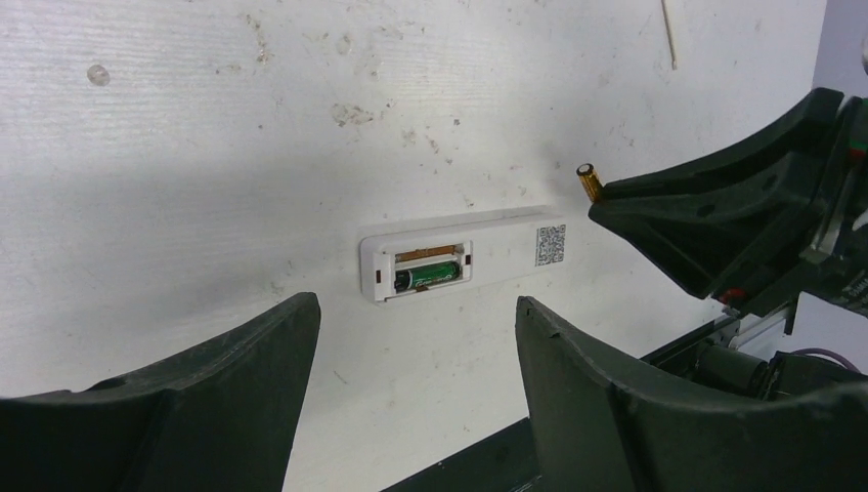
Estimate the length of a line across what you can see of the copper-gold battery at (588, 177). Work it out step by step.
Actual size ≈ 2.5 cm
Edges: (582, 164), (599, 200)
Size in pixels = √((599 − 582)² + (200 − 164)²) = 40 px
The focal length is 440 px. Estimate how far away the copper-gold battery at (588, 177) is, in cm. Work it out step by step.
Depth = focal length × actual size / size in pixels = 440 × 2.5 / 40 = 27.5 cm
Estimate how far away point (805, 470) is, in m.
0.038
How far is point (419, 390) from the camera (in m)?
0.278
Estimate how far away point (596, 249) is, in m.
0.357
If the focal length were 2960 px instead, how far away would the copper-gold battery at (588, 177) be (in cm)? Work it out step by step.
Depth = focal length × actual size / size in pixels = 2960 × 2.5 / 40 = 185.0 cm
